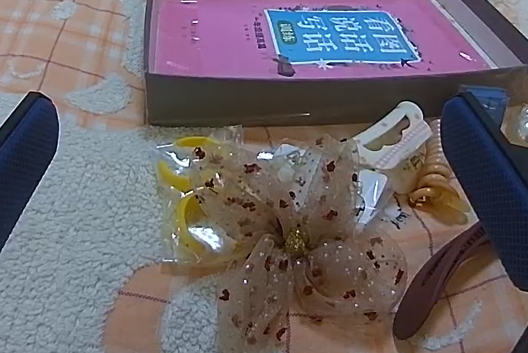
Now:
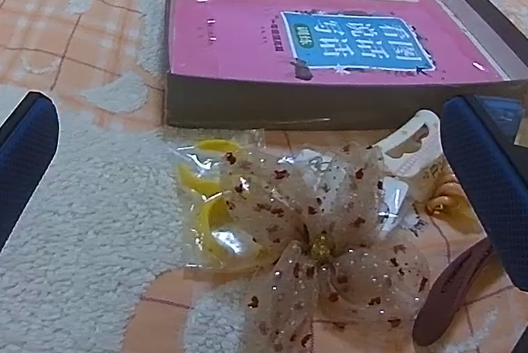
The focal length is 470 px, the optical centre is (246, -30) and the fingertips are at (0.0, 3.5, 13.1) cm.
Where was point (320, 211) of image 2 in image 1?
[293, 204]
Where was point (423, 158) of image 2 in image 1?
[403, 150]
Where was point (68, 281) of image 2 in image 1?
[50, 277]
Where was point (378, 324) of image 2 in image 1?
[355, 317]
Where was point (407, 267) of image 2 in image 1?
[383, 259]
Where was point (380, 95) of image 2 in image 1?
[364, 88]
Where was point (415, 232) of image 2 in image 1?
[396, 224]
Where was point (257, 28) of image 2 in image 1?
[240, 26]
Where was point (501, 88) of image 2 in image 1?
[488, 76]
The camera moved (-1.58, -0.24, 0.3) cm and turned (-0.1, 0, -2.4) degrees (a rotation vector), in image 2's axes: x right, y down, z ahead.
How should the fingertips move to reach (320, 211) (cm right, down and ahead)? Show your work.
Match in image 1: (293, 204)
Lens distortion: too large to triangulate
Estimated depth ≈ 17.8 cm
Right of the camera ≈ 3.1 cm
Down from the camera ≈ 10.1 cm
Offset = (right, down, depth) − fingertips = (3.1, 10.1, 17.8) − (0.0, 3.5, 13.1) = (3.1, 6.6, 4.7) cm
Between the fingers? no
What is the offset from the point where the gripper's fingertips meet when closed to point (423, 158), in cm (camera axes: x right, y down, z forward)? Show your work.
Match in image 1: (403, 150)
Lens distortion: too large to triangulate
Estimated depth ≈ 23.3 cm
Right of the camera ≈ 9.8 cm
Down from the camera ≈ 10.4 cm
Offset = (right, down, depth) − fingertips = (9.8, 10.4, 23.3) − (0.0, 3.5, 13.1) = (9.8, 6.9, 10.2) cm
Between the fingers? no
